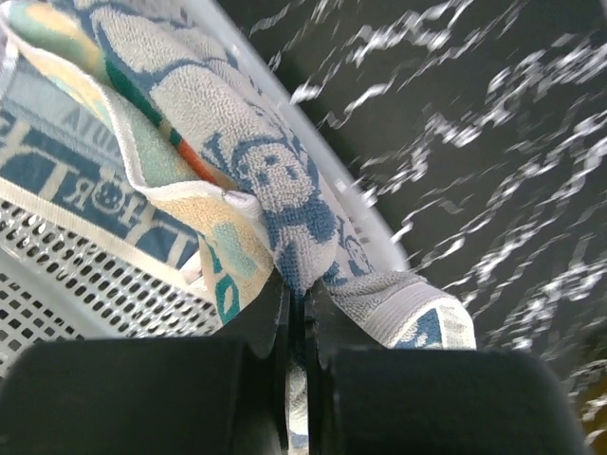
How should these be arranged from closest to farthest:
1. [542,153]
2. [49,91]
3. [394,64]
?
1. [49,91]
2. [394,64]
3. [542,153]

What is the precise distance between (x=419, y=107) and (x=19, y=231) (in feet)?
1.26

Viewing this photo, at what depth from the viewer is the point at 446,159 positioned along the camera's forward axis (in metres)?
0.41

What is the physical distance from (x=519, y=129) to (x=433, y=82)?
0.424 ft

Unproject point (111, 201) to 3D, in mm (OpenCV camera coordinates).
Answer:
(-149, -23, 283)

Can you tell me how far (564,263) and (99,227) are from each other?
0.55 m

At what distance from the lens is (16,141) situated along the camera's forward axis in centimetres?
26.2

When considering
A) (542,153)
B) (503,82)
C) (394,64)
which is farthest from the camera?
(542,153)

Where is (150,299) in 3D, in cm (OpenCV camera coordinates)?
(-13.7, 6.0, 32.7)

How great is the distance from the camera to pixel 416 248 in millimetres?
412

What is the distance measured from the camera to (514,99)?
0.43m

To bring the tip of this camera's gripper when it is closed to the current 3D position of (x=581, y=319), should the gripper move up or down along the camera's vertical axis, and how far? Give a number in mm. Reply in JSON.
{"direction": "down", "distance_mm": 105}

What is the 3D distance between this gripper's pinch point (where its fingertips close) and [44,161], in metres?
0.24

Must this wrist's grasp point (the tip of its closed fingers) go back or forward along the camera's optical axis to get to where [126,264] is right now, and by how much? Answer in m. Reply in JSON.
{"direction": "forward", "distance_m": 0.167}

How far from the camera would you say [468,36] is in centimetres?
39.6

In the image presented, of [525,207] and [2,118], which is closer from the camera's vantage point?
[2,118]

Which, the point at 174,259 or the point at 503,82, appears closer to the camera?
the point at 174,259

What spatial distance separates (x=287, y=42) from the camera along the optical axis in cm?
33.9

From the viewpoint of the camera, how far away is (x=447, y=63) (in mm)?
393

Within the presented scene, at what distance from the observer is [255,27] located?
32.9 cm

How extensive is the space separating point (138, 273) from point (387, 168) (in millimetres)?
261

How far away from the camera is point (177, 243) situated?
304mm

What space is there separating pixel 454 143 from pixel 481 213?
91mm

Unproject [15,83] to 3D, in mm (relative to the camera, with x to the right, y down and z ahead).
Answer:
(-196, -100, 248)

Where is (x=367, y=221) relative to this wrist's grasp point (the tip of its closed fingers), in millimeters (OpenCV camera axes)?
(67, -29, 239)

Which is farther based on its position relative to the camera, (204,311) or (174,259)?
(204,311)

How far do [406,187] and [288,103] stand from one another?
0.15m
